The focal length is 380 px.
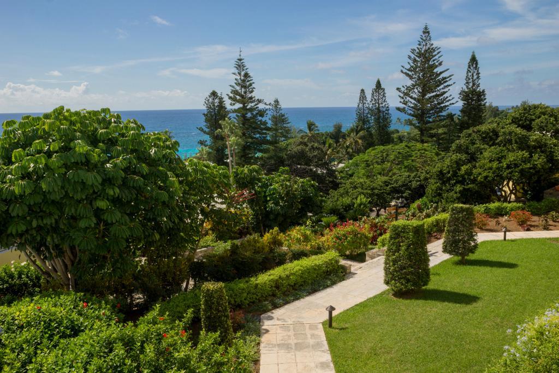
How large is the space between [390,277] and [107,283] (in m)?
6.19

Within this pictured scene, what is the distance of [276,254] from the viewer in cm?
1086

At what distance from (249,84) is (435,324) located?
105ft

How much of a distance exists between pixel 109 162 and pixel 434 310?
6.93m

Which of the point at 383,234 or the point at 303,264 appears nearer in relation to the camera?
the point at 303,264

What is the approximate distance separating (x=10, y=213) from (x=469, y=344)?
316 inches

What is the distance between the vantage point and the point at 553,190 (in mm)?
22094

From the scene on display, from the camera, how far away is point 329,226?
48.3 ft

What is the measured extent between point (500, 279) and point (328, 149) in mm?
31959

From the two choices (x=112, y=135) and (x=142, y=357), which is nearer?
(x=142, y=357)

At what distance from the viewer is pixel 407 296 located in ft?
27.9

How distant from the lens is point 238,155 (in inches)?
1452

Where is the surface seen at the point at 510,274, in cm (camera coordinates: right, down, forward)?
(572, 219, 940)

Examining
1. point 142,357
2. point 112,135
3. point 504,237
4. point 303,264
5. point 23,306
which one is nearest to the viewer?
point 142,357

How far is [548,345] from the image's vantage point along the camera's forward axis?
13.0 feet

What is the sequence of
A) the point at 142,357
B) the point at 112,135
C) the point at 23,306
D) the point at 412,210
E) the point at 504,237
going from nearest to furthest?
the point at 142,357 < the point at 23,306 < the point at 112,135 < the point at 504,237 < the point at 412,210

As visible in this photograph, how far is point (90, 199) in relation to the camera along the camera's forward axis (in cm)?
689

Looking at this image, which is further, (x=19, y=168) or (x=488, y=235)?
(x=488, y=235)

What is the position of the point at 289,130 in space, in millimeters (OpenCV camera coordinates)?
(1321, -7697, 52531)

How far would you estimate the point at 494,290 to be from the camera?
8.39 meters

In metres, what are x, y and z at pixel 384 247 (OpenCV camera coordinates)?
(3.50, 2.03, 12.73)

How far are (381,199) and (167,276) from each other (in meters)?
12.5

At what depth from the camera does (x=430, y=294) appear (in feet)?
28.0
